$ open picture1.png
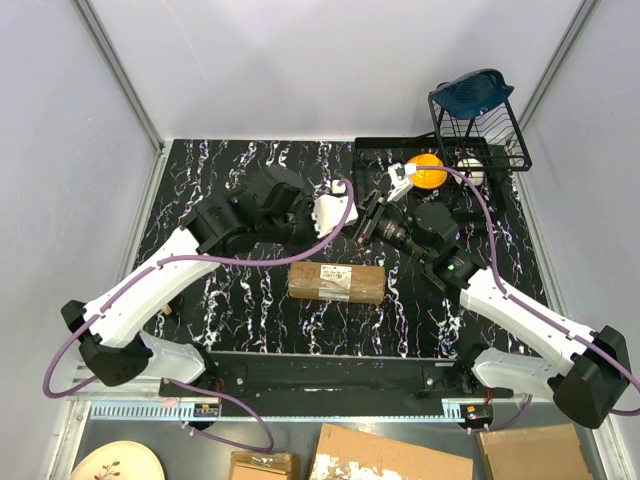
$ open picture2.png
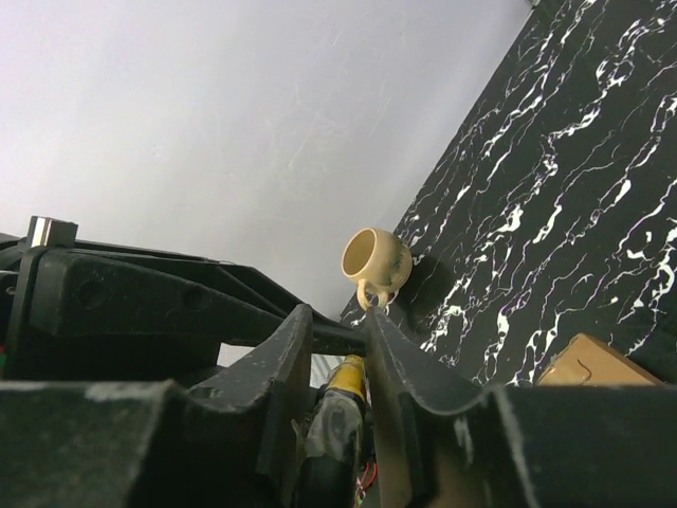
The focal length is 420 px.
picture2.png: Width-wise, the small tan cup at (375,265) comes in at 0.115 meters.
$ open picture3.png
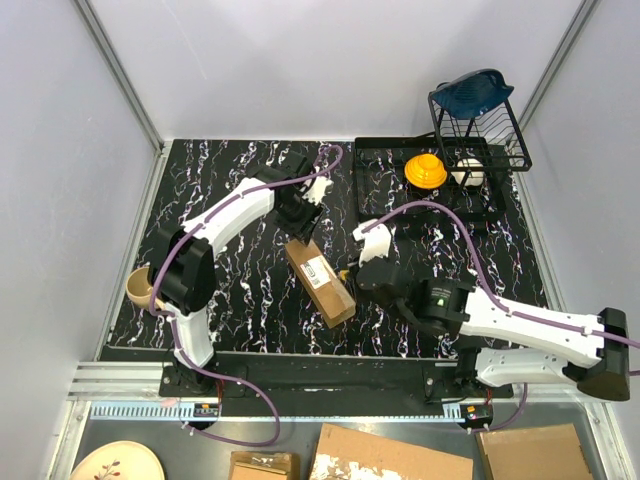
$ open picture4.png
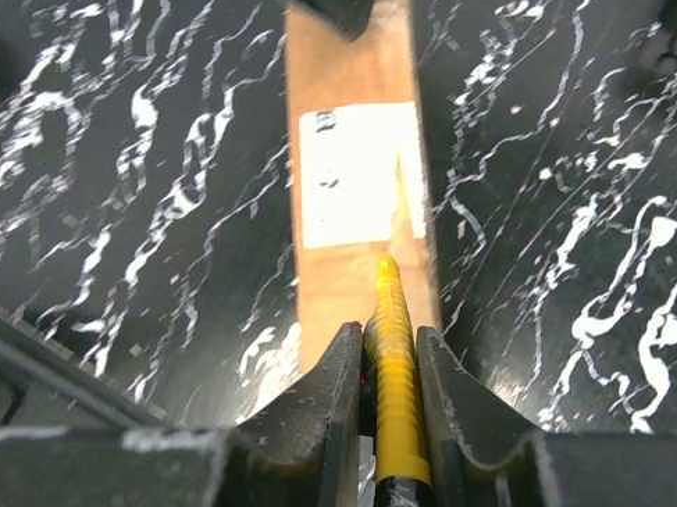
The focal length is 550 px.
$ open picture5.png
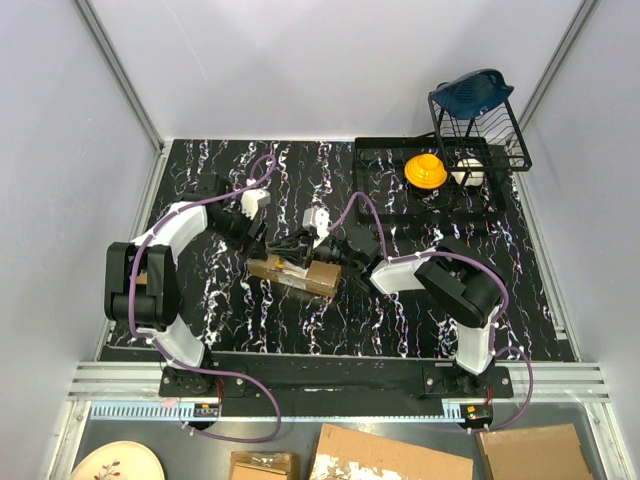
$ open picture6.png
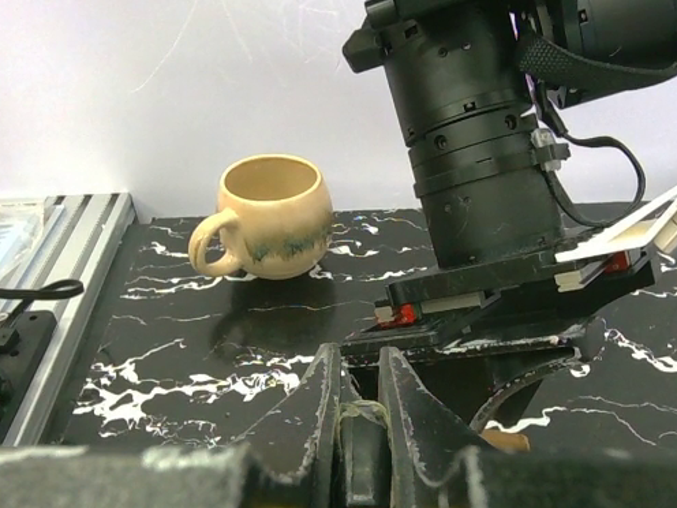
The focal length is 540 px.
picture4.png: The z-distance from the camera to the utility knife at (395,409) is 0.108 meters.
